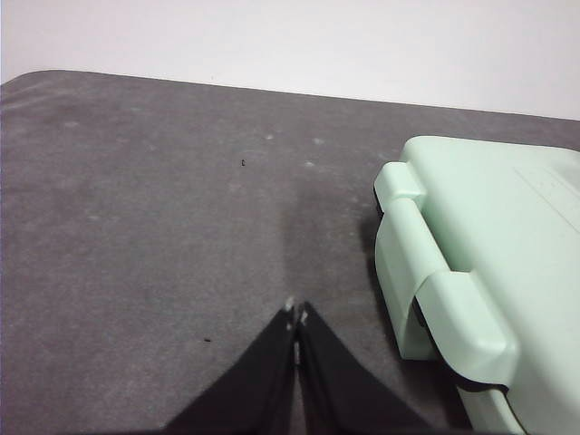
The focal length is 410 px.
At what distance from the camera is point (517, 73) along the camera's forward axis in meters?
0.686

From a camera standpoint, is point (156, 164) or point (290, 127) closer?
point (156, 164)

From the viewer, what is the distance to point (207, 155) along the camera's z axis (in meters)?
0.460

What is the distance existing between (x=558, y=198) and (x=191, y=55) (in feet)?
1.828

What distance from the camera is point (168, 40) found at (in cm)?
62.9

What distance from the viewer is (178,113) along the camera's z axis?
0.554 metres

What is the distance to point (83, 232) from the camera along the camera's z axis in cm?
32.4

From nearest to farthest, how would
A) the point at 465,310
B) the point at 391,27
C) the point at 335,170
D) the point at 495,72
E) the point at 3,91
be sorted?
the point at 465,310
the point at 335,170
the point at 3,91
the point at 391,27
the point at 495,72

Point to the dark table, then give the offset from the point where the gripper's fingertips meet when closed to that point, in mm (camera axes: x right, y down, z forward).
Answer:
(136, 227), offset (-132, -22, 214)

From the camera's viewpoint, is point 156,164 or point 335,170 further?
point 335,170

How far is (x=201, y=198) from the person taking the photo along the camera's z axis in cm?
38.4

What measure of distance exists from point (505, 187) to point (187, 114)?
41.7 centimetres

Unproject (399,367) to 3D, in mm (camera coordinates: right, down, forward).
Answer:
(62, 91, 250)

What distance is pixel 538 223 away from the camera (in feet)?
0.781

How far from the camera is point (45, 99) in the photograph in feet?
1.790

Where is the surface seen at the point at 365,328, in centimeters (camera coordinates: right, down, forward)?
(4.6, 7.3, 27.3)

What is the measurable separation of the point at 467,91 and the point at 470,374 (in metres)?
0.630

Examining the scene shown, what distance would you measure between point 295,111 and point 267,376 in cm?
57.1
